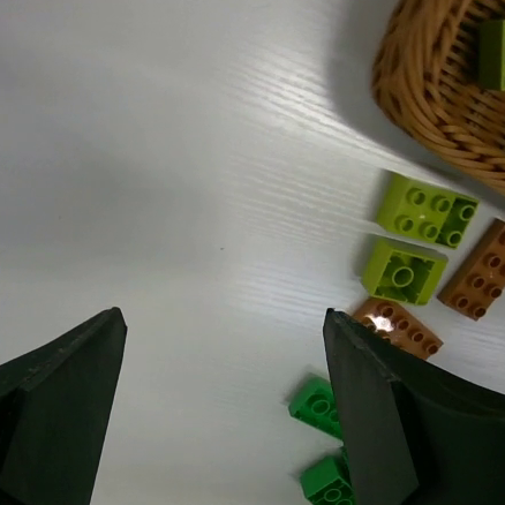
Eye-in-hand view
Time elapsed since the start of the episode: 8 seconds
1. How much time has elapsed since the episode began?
8 seconds
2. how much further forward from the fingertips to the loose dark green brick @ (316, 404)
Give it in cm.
4
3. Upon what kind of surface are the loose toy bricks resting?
The loose toy bricks are resting on a pale, slightly glossy surface.
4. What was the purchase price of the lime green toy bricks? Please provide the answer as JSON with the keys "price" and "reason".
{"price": null, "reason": "The purchase price cannot be determined from the photo."}
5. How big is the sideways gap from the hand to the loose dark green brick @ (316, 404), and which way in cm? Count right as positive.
+6
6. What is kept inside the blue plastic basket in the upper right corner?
The basket is brown and woven, not blue plastic; a green block is visible inside.
